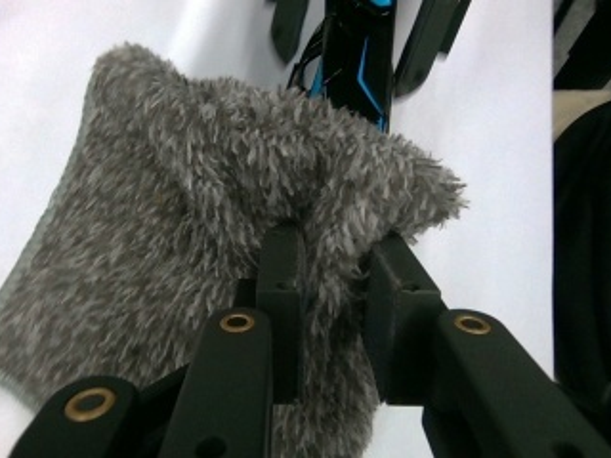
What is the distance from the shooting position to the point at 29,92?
0.188m

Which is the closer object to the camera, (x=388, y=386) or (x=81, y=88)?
(x=388, y=386)

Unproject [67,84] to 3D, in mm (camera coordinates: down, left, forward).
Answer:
(-68, 112, 190)

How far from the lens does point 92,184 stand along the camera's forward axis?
5.47 inches

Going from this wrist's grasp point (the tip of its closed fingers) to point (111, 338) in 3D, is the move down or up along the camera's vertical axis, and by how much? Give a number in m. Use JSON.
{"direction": "down", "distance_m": 0.024}

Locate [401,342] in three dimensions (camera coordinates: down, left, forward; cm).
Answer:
(2.1, -1.8, 7.6)

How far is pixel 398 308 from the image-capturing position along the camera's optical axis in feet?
0.246

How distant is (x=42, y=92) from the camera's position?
18.8 centimetres

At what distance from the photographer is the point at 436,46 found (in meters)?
0.144

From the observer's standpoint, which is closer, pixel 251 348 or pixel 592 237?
pixel 251 348

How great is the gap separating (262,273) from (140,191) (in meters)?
0.066

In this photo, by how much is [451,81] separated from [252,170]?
5.96 inches

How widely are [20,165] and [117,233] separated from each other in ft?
0.287

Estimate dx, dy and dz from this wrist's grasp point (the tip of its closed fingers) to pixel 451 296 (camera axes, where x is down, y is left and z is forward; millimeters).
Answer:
(21, -56, 64)

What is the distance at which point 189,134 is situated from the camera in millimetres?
102

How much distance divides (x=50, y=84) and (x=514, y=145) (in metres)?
0.222

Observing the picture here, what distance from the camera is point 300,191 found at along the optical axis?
0.098 meters

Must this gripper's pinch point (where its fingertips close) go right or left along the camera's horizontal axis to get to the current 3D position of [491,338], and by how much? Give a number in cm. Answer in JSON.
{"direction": "right", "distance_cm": 2.4}

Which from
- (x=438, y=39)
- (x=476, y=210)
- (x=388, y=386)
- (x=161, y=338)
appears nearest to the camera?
(x=388, y=386)

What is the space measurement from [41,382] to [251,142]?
0.113m

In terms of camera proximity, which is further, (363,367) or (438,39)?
(438,39)

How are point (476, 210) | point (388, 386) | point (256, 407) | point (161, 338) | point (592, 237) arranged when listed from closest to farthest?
point (256, 407) < point (388, 386) < point (161, 338) < point (476, 210) < point (592, 237)

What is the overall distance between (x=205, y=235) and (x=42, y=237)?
0.095 metres

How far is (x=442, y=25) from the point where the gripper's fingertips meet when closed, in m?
0.089

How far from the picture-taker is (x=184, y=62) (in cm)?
19.9

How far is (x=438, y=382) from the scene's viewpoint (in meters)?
0.072

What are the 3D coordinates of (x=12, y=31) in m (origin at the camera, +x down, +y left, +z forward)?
(-0.096, 0.142, 0.195)
